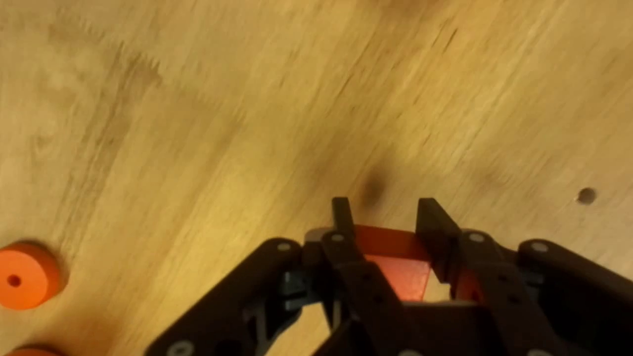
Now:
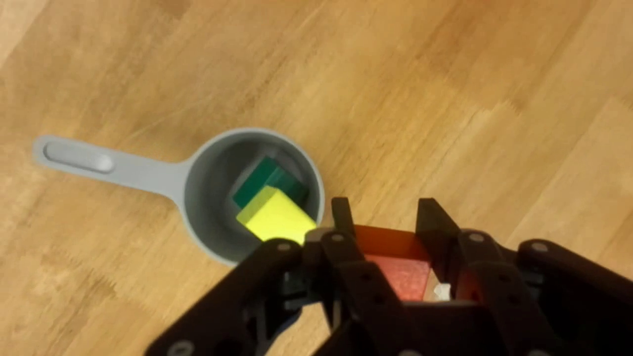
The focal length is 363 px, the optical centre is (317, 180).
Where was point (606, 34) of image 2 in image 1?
out of view
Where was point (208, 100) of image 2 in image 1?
out of view
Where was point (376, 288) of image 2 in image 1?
on the gripper
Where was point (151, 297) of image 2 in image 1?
[213, 83]
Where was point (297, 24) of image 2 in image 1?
out of view
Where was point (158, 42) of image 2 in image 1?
out of view
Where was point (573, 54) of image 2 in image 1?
out of view
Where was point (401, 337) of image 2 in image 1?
on the gripper
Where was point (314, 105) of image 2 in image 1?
out of view
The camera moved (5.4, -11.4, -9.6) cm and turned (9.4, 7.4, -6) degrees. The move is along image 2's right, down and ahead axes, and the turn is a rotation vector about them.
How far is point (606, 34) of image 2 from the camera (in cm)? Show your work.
In image 1: out of view, so can't triangulate
Estimated depth ≈ 29.7 cm
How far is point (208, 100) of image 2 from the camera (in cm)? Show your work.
In image 1: out of view, so can't triangulate
Estimated depth ≈ 26.9 cm
